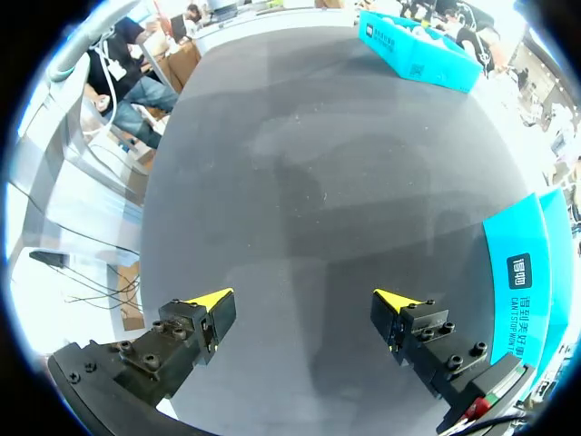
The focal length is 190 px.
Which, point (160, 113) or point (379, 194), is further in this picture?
point (160, 113)

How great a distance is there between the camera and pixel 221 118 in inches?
13.37

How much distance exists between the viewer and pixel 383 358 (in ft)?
0.651

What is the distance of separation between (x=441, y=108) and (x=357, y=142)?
0.973 feet

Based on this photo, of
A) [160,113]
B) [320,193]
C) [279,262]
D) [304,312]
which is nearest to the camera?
[304,312]

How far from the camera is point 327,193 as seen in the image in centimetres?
27.1

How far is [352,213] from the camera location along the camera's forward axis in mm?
260

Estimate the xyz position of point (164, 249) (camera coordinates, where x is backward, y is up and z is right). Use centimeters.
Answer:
(-26.6, -4.5, -24.1)

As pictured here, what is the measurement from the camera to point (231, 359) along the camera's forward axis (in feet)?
0.695

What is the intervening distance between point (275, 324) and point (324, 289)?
0.266ft

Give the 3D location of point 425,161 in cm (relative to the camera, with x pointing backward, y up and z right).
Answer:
(-27.7, 11.1, 21.6)

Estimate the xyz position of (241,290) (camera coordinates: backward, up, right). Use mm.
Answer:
(-241, -91, -84)

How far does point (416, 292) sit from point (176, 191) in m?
0.431

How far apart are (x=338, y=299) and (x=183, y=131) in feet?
1.526

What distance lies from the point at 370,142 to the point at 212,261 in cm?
31.8

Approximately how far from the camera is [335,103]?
326mm

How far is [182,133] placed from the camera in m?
0.343

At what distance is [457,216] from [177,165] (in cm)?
52.9

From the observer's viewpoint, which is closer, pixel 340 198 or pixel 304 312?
pixel 304 312

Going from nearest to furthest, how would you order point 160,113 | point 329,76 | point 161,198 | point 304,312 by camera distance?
point 304,312 → point 161,198 → point 329,76 → point 160,113

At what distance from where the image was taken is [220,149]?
1.025ft

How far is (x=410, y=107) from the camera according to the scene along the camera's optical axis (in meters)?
0.317
